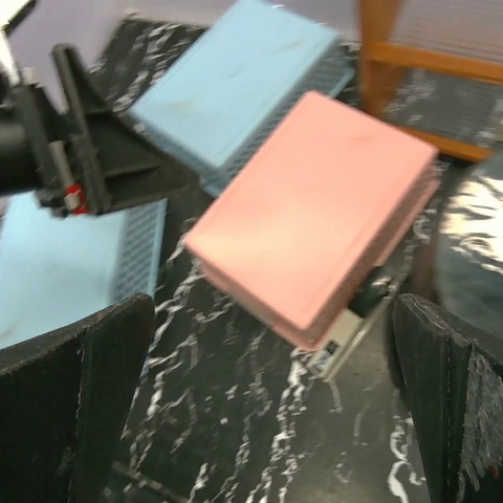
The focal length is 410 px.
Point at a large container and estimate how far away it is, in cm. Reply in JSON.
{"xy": [230, 89], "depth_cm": 57.7}
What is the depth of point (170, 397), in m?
0.522
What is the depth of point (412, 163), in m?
0.482
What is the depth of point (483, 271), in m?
0.235
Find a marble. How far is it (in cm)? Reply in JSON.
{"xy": [233, 421], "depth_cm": 49.6}
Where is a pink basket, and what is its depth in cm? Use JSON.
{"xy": [323, 203], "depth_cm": 48.3}
